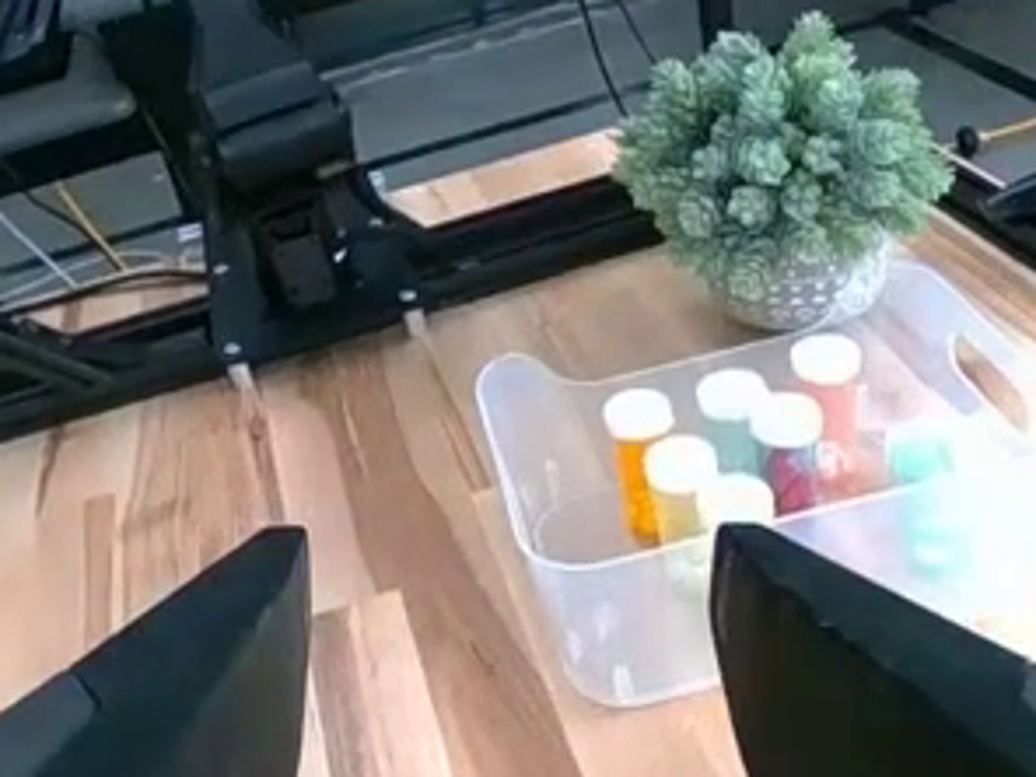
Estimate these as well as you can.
Set the gripper width for the green plant: how wide is it, in centimeters? Format: JSON

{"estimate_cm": 13.2}

